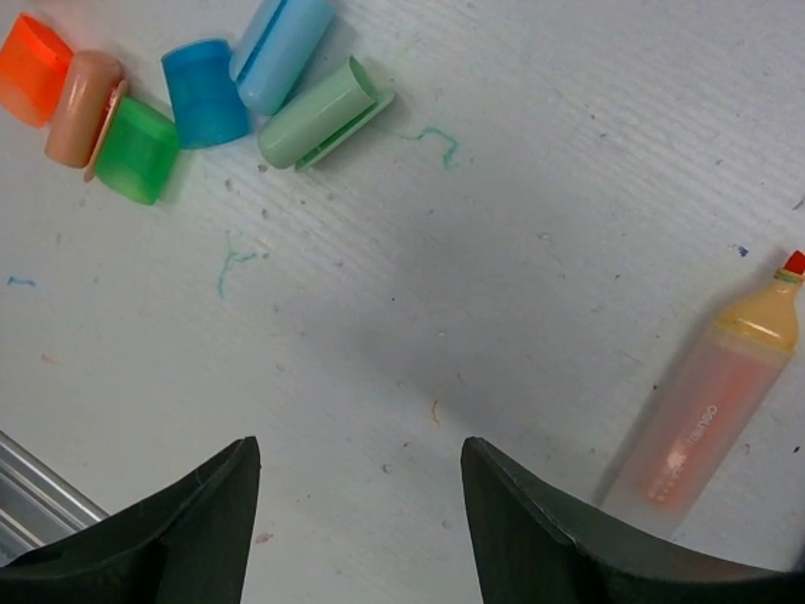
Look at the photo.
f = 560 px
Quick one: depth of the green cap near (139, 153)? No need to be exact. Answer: The depth is 20 cm.
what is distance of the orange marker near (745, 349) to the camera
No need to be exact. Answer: Approximately 16 cm.
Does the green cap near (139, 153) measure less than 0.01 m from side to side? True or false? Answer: False
